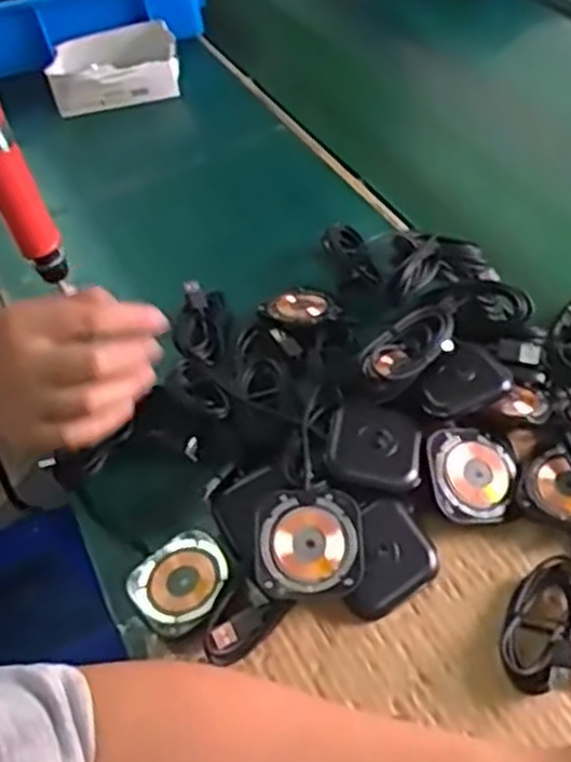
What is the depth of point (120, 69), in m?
0.950
